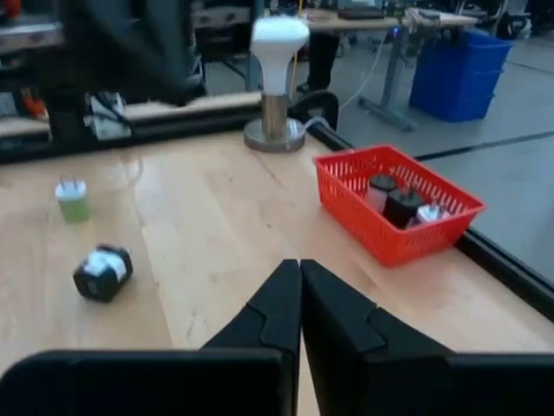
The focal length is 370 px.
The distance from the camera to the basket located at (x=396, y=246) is 0.336 m.
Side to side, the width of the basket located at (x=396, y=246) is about 0.156 m.
